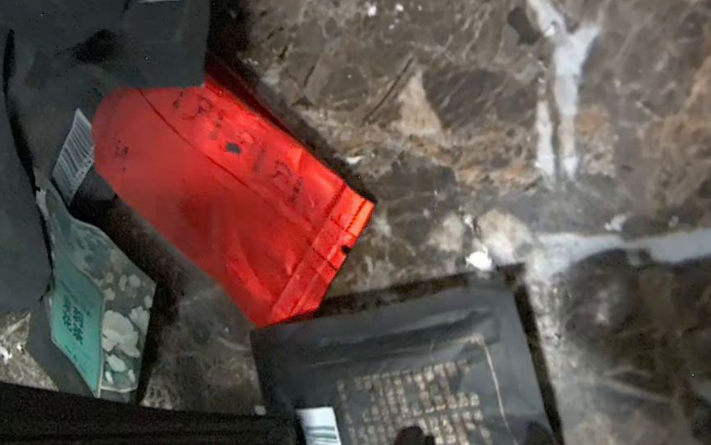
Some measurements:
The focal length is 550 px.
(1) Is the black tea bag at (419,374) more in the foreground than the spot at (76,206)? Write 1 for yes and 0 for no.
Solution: 1
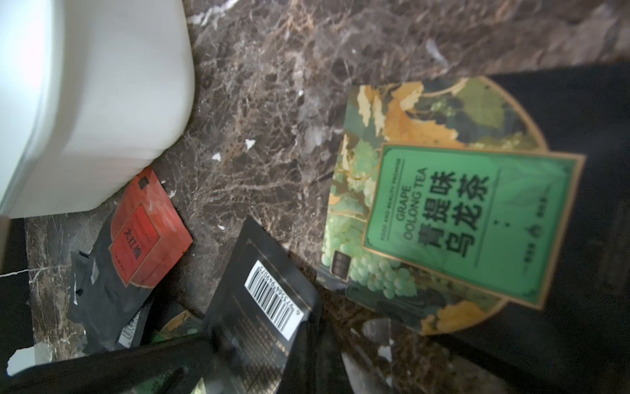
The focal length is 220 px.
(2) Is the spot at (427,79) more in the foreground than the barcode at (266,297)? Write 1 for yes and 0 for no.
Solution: 1
